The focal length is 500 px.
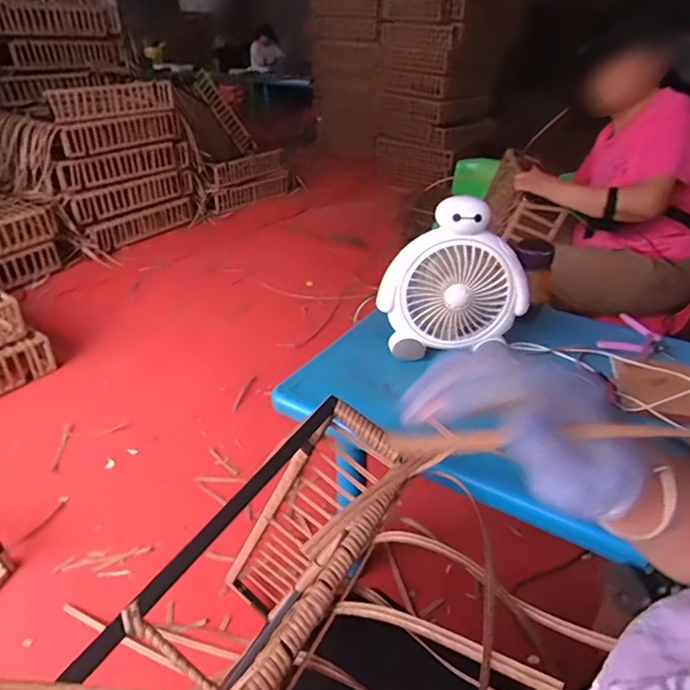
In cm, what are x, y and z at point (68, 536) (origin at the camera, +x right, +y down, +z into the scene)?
(-64.4, 44.7, 116.7)

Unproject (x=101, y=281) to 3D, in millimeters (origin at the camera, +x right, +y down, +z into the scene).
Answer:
(-1184, -306, 2431)

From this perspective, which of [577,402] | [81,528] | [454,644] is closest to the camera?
[454,644]

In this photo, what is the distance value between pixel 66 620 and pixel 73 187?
2046 millimetres

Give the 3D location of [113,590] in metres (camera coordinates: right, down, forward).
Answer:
(-0.495, 0.523, 1.068)

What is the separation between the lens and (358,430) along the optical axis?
0.609 metres

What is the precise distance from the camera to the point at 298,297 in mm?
2228

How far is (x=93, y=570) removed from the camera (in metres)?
1.101

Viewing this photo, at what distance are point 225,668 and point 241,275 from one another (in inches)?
70.71

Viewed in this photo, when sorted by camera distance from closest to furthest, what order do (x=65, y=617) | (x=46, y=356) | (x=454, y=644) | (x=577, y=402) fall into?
(x=454, y=644) → (x=577, y=402) → (x=65, y=617) → (x=46, y=356)

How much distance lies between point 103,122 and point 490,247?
2.264 m

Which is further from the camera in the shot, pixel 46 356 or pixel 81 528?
pixel 46 356

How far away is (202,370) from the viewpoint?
1690mm

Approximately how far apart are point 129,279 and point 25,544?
162.0cm

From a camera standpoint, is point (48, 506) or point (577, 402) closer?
point (577, 402)

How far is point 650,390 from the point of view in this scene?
0.836 m

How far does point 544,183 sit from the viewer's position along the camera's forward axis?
137.0cm

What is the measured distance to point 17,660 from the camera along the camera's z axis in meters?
0.941

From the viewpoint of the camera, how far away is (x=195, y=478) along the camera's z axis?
134.8cm

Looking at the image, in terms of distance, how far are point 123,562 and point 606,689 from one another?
108.1cm

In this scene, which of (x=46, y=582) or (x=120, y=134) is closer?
(x=46, y=582)

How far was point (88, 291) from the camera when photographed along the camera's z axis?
2.359 metres

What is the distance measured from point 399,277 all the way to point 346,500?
0.490m
